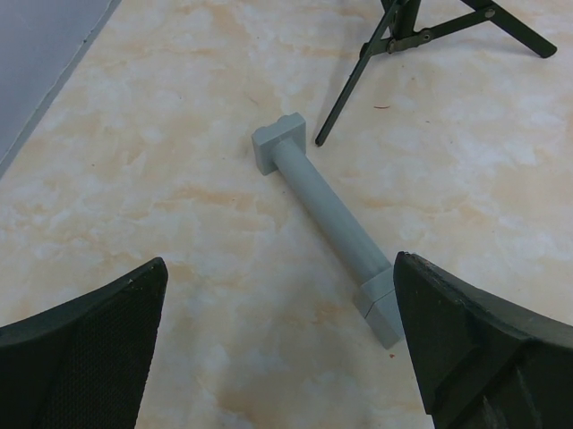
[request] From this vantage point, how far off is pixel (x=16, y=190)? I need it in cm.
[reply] 24.9 centimetres.
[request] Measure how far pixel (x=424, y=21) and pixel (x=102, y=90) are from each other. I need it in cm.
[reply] About 25.6 centimetres, straight-line.
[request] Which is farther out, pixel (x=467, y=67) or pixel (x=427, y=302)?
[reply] Pixel (x=467, y=67) sits farther back.
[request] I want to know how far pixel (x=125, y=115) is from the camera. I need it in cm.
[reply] Around 27.5 centimetres.
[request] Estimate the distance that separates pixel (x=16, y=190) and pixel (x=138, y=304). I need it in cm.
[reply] Estimated: 19.5 centimetres.
